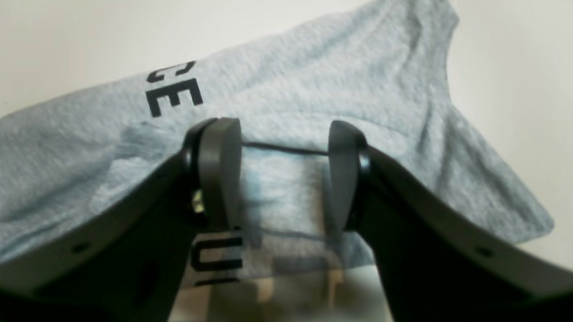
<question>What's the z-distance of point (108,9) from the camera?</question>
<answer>approximately 8.2 in</answer>
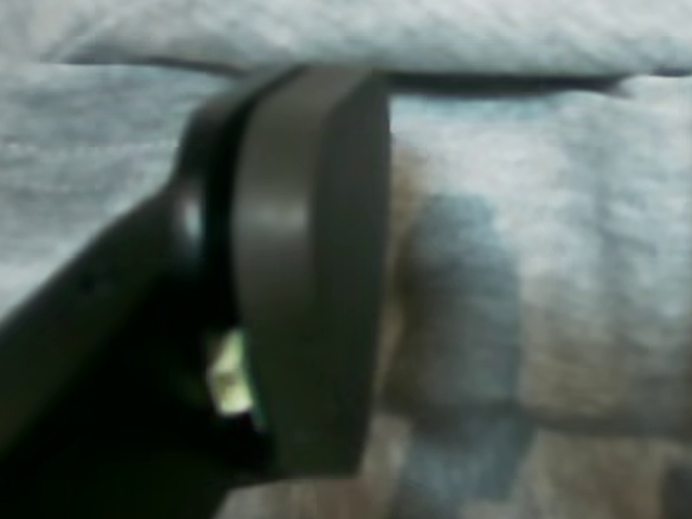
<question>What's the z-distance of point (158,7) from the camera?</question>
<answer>approximately 5.5 in</answer>
